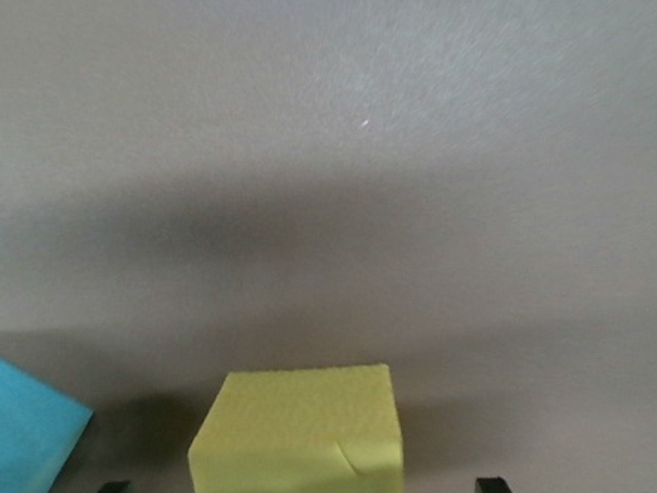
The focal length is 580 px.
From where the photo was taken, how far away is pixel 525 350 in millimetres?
207

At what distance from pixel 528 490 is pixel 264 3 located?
20.0 centimetres

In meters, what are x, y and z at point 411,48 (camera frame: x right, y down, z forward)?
(0.027, -0.064, 0.190)

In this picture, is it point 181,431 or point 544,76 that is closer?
point 544,76

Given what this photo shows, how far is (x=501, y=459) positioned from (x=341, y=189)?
0.391 feet

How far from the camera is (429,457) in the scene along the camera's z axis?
8.48 inches

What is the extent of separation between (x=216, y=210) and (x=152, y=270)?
32 millimetres

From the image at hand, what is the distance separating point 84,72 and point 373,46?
0.10 m

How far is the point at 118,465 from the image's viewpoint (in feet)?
0.72

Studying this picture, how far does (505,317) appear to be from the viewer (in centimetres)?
20.5

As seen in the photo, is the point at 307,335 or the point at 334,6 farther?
the point at 307,335

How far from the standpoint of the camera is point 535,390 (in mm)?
209

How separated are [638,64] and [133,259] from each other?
0.18 metres

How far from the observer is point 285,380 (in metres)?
0.20

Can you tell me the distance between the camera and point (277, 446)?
15.0 centimetres

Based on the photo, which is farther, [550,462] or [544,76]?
[550,462]

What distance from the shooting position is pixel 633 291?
20.1 centimetres

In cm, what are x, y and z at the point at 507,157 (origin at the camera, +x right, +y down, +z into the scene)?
(6.0, -3.0, 19.5)

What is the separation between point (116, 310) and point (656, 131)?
0.646 ft

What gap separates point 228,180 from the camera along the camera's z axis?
199mm

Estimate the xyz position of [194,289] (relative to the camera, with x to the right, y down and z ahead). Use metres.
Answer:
(-0.048, 0.016, 0.206)
